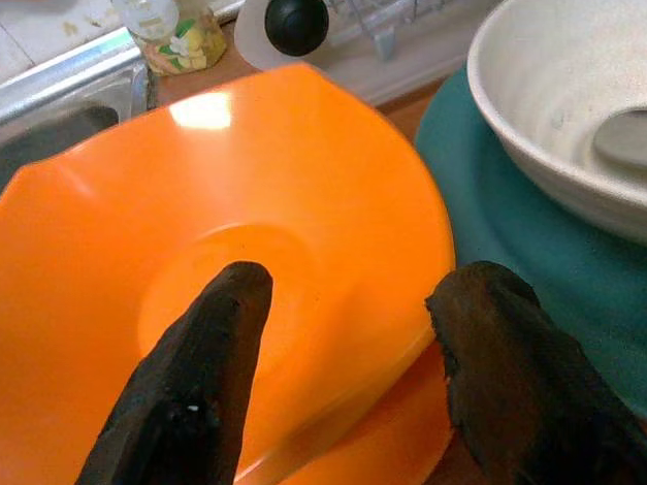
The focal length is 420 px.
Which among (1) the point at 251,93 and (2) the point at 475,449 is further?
(1) the point at 251,93

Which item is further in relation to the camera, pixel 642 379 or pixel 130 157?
pixel 130 157

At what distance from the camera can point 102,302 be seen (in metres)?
0.197

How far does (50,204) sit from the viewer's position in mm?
201

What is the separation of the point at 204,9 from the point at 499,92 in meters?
0.328

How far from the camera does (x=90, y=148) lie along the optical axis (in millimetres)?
213

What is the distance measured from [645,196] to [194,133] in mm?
195

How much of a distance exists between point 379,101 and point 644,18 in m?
0.131

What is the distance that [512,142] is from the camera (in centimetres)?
12.7

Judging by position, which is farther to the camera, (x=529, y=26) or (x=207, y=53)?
(x=207, y=53)

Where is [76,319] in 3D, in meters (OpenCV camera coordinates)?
(-0.112, 0.035, 0.187)

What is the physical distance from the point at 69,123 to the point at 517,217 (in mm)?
463

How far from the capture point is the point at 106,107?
1.352ft

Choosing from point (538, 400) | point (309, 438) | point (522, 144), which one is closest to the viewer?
point (538, 400)

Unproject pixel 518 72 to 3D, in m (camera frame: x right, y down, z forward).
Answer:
(0.083, -0.072, 0.175)

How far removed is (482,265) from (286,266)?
0.119 m

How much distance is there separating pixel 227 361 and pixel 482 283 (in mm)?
52

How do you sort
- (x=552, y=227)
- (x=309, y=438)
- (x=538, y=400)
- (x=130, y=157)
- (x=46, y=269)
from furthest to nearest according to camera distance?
(x=130, y=157), (x=46, y=269), (x=552, y=227), (x=309, y=438), (x=538, y=400)

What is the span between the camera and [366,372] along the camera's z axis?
0.103 meters

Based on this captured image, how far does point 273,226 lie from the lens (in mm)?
214

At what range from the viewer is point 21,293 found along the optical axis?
17.8 centimetres

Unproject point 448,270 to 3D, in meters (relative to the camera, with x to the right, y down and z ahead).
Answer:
(0.034, 0.008, 0.113)

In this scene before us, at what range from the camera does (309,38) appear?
296 millimetres
